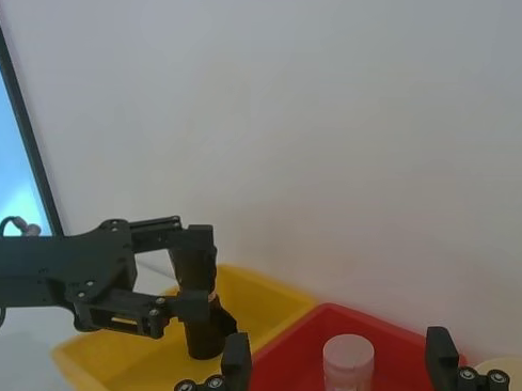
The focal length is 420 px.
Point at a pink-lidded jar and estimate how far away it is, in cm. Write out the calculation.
Position in the image: (348, 352)
Edges: (325, 379), (370, 379)
Size in the image = 370 - 325 = 45 px
Physical size ≈ 4.4 cm
Depth = focal length · physical size / size in the image = 420 · 4.4 / 45 = 41.1 cm
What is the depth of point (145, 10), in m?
0.516
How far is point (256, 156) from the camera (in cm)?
51.0
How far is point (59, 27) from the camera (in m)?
0.626
